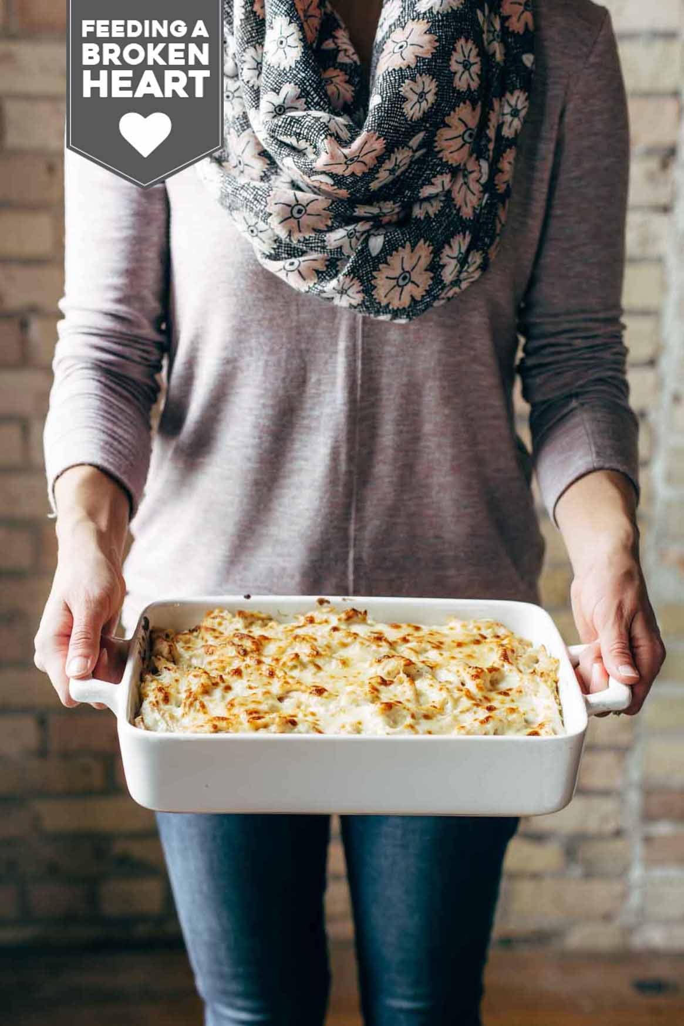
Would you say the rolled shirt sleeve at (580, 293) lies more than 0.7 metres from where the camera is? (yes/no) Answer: yes
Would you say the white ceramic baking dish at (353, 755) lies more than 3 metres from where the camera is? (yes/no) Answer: no
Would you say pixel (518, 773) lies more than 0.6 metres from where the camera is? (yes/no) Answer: yes
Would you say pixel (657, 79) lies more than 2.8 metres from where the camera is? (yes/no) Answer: no
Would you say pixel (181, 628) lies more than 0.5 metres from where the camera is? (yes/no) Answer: yes
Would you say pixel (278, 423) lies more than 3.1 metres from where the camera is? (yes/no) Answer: no
